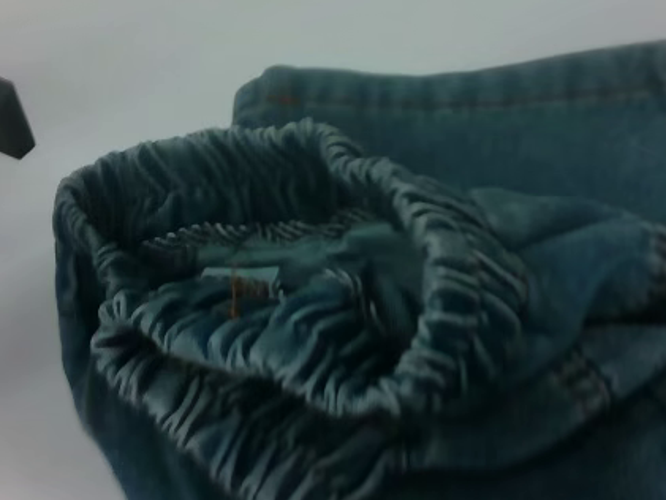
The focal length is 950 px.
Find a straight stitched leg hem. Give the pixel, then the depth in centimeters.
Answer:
(507, 86), 37.6 centimeters

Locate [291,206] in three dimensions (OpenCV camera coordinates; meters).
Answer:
(-0.013, -0.014, 0.302)

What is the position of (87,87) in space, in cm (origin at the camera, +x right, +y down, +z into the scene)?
(-11.1, -7.3, 43.1)

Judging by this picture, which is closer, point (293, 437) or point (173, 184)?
point (293, 437)

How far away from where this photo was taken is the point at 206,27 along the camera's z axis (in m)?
0.440

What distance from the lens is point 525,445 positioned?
264 millimetres

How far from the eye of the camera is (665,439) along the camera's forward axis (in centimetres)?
27.1

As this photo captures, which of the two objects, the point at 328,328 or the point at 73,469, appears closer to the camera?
the point at 328,328

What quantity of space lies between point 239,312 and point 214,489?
4.7cm

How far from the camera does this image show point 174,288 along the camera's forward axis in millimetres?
260

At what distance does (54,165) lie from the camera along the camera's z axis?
40.6cm

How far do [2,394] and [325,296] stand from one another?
0.154m

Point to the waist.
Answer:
[301,334]

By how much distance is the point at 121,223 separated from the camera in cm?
30.0

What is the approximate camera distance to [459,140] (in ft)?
1.198

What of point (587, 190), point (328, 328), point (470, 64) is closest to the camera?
point (328, 328)

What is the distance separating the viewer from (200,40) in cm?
43.5

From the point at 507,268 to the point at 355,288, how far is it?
0.041 metres

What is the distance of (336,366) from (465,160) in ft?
0.484
